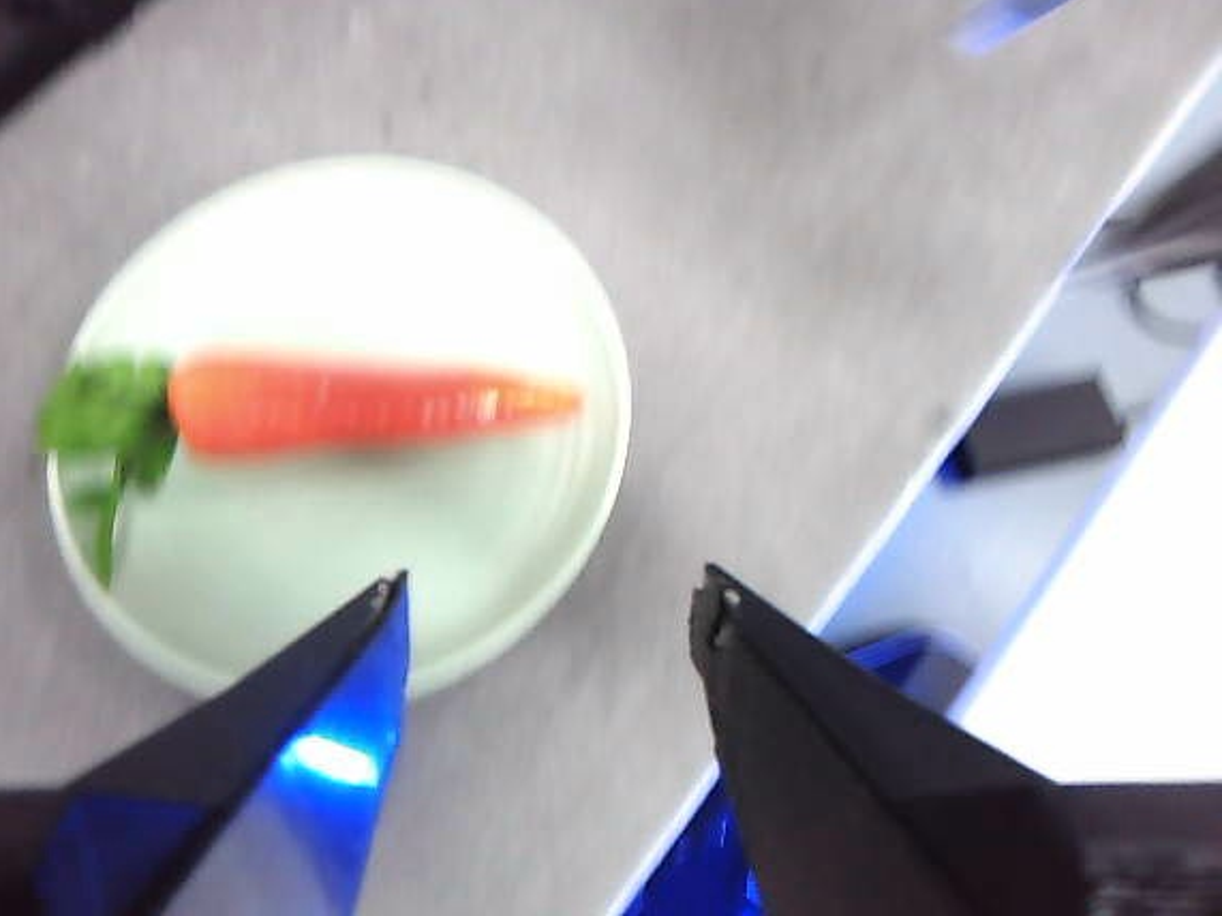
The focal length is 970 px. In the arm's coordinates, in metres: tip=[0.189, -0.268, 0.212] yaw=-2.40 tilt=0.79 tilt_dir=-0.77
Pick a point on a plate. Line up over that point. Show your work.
Plate: at (367, 232)
Going straight down, the gripper lands at: (589, 744)
Gap right in the image ≈ -0.085 m
Gap up in the image ≈ 0.194 m
Image right, in the arm's axes = (cos(yaw), sin(yaw)) = (cos(-2.40), sin(-2.40)) = (-0.737, -0.675)
Image up, in the arm's axes = (-sin(yaw), cos(yaw)) = (0.675, -0.737)
Move = gap right × image right + gap up × image up = -0.085 × (-0.737, -0.675) + 0.194 × (0.675, -0.737) = (0.194, -0.086) m
New position = tip + move = (0.189, -0.268) + (0.194, -0.086) = (0.383, -0.354) m
Distance to move = √(0.194² + (-0.086)²) = 0.212 m
Already lined up (within 0.02 m)? 0.212 ≥ 0.02, so no
